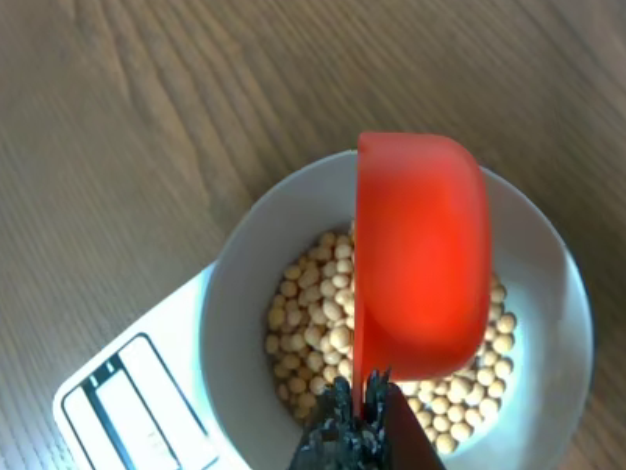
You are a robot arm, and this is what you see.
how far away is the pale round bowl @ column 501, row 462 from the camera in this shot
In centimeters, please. 15.8 centimeters
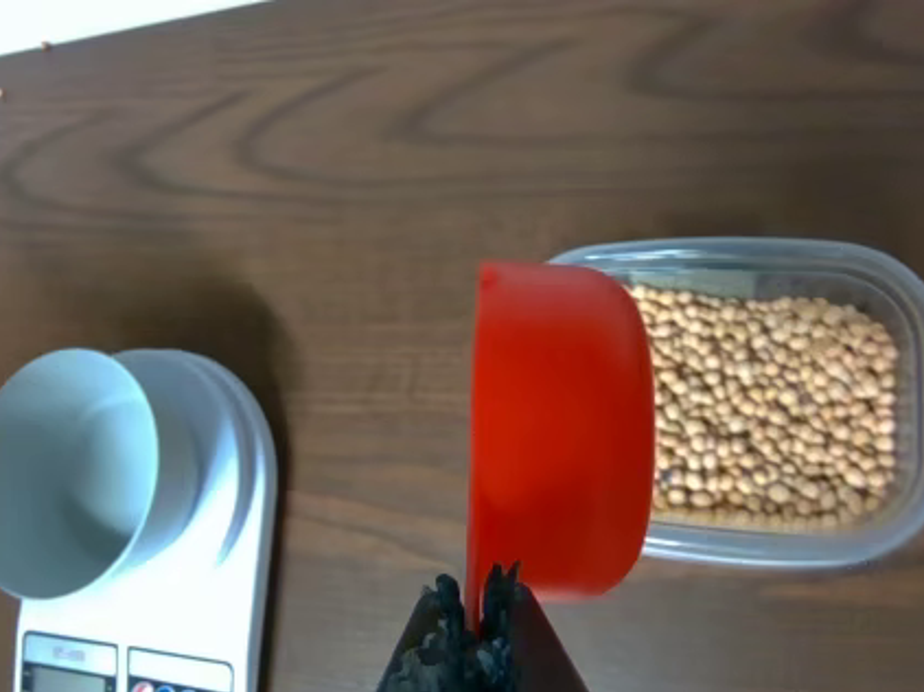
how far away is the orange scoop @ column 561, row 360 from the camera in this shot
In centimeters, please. 11.2 centimeters
